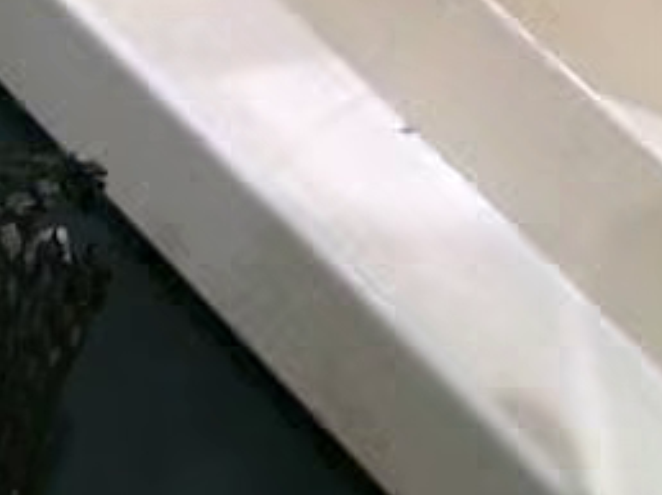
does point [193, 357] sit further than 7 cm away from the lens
yep
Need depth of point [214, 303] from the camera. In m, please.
0.142
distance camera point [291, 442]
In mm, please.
146
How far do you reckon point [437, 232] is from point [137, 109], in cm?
6.2
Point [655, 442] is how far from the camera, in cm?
16.4
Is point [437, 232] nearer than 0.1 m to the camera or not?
nope
